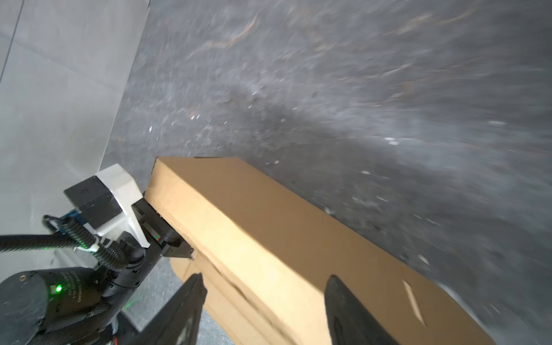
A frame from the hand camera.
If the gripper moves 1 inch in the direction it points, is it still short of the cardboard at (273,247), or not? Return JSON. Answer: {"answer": true}
